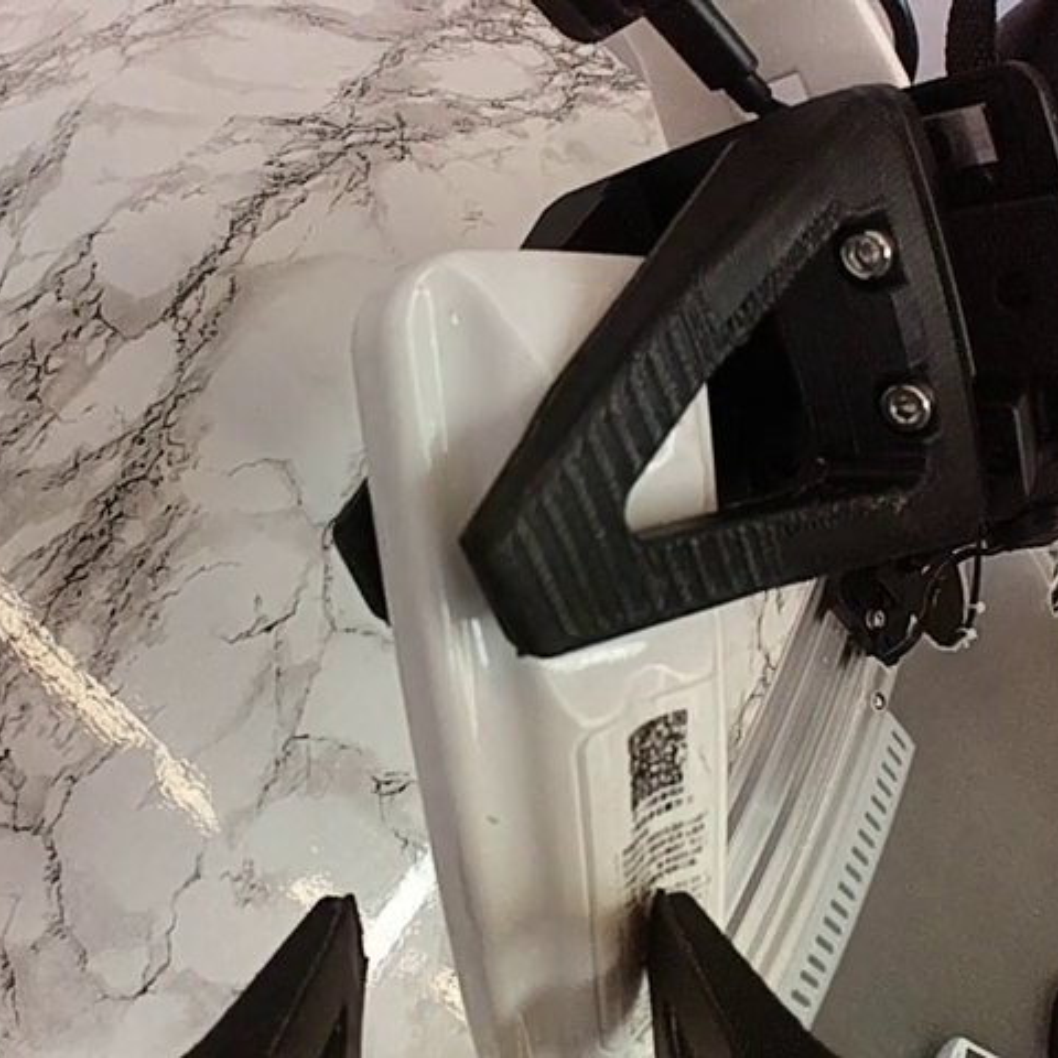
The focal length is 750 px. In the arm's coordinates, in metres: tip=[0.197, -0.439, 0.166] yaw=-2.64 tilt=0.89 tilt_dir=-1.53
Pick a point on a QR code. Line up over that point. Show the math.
QR code: at (655, 743)
Going straight down, the gripper lands at: (504, 931)
Gap right in the picture ≈ 0.011 m
Gap up in the picture ≈ 0.025 m
Picture right, in the arm's axes = (cos(yaw), sin(yaw)) = (cos(-2.64), sin(-2.64)) = (-0.877, -0.481)
Picture up, in the arm's axes = (-sin(yaw), cos(yaw)) = (0.481, -0.877)
Move = gap right * picture right + gap up * picture up = 0.011 * (-0.877, -0.481) + 0.025 * (0.481, -0.877) = (0.002, -0.027) m
Goal = tip + move = (0.197, -0.439) + (0.002, -0.027) = (0.199, -0.466) m
Length of the move = sqrt(0.002^2 + (-0.027)^2) = 0.027 m
Lined up to begin with (within 0.02 m)? 0.027 >= 0.02, so no
